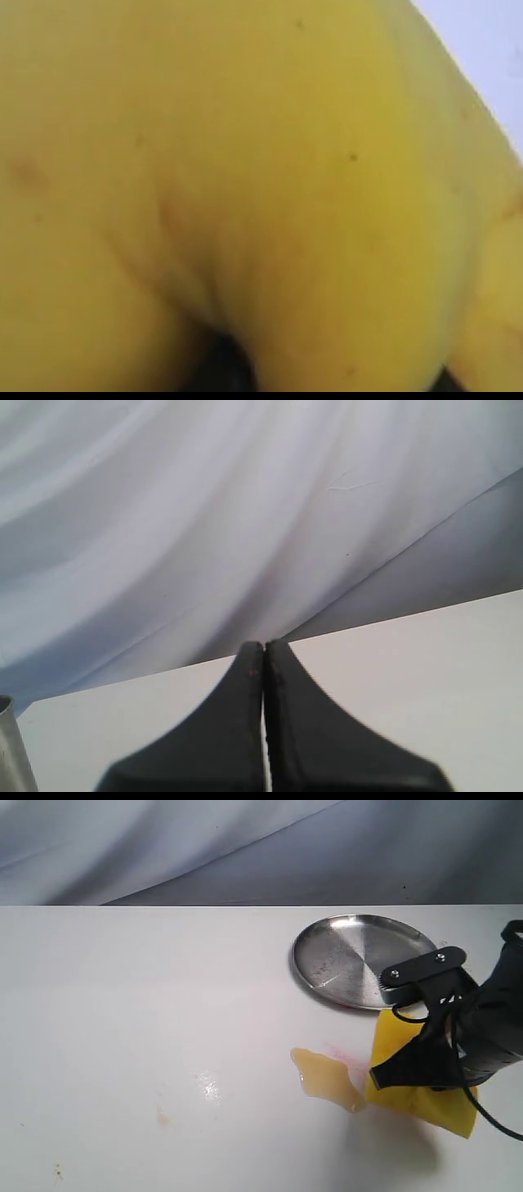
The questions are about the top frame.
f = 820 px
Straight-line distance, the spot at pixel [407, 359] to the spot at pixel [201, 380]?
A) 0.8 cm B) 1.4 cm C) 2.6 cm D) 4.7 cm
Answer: C) 2.6 cm
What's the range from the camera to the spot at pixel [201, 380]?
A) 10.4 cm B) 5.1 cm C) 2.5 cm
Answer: A) 10.4 cm
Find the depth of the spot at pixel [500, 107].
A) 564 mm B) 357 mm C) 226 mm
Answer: C) 226 mm
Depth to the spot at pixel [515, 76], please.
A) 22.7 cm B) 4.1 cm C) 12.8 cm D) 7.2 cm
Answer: A) 22.7 cm
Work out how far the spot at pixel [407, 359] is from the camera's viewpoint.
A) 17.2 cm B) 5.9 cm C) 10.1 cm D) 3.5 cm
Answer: C) 10.1 cm
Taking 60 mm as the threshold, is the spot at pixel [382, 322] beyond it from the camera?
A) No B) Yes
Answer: B) Yes
